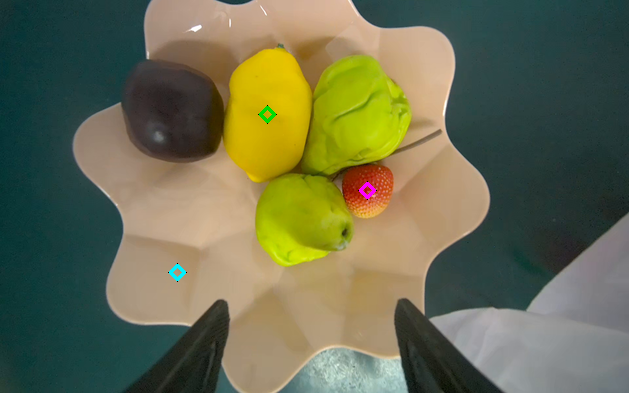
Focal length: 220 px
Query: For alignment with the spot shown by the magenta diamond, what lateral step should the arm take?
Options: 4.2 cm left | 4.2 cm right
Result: 4.2 cm right
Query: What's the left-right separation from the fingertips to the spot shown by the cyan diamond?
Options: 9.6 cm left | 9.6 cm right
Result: 9.6 cm left
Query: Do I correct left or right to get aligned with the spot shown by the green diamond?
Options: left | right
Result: left
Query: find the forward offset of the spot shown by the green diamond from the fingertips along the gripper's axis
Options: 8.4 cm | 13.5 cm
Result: 8.4 cm
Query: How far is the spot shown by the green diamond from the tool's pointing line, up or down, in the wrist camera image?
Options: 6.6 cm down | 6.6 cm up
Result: 6.6 cm up
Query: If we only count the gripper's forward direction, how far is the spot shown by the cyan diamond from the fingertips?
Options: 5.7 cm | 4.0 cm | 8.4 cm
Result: 5.7 cm
